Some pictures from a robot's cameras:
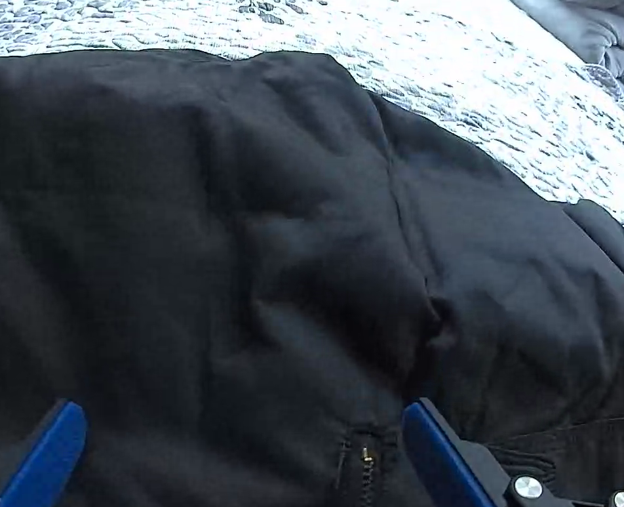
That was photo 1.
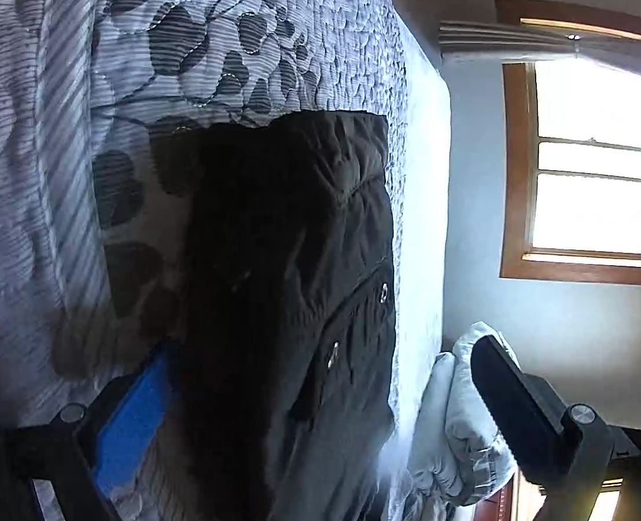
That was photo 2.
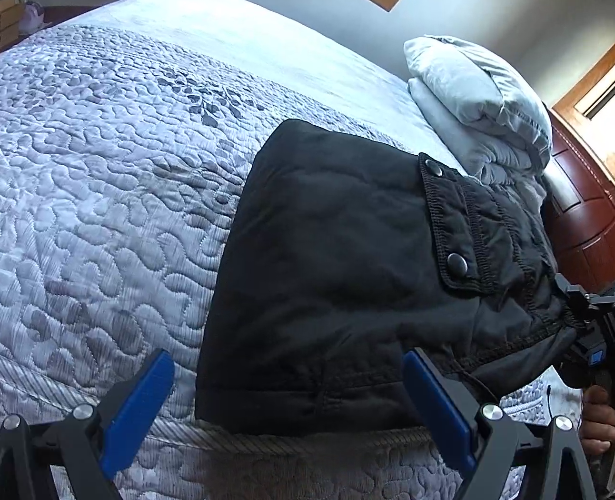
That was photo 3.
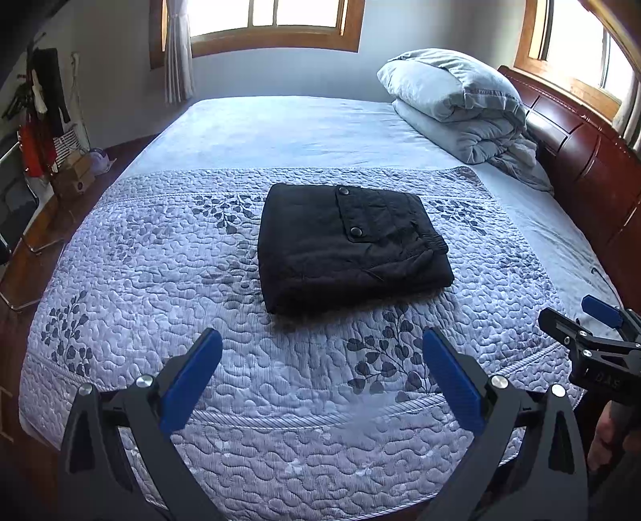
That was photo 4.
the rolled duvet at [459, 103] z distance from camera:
697 mm
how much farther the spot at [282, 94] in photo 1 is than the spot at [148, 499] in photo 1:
82 mm
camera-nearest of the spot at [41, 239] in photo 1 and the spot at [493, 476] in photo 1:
the spot at [493, 476] in photo 1
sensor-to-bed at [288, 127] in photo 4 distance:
863 mm
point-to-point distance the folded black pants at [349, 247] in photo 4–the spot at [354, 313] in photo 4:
97 mm
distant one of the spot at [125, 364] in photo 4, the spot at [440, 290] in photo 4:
the spot at [440, 290] in photo 4
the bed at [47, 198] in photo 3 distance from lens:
165 mm
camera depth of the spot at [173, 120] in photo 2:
99 mm
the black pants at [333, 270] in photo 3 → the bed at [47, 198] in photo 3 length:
231 mm
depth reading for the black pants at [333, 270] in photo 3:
154 mm
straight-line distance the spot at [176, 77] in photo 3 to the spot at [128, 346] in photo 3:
395 mm
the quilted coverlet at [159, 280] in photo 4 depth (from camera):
353 mm
